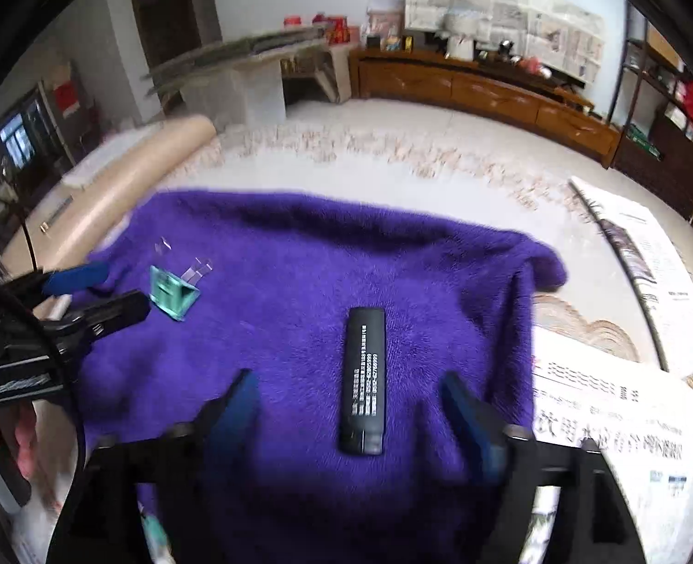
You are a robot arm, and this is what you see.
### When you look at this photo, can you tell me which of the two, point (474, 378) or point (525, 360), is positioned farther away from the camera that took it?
point (474, 378)

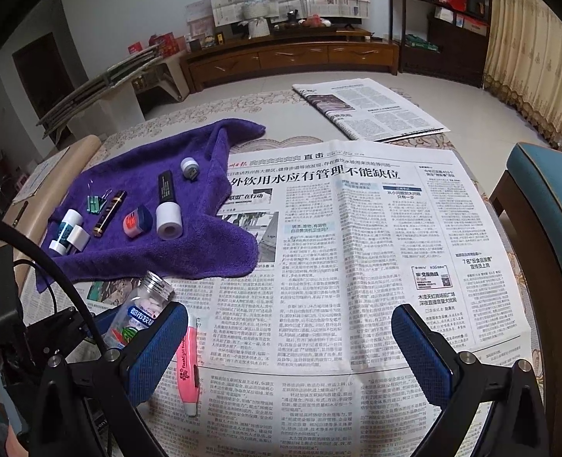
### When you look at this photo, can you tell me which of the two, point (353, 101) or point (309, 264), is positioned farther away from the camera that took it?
point (353, 101)

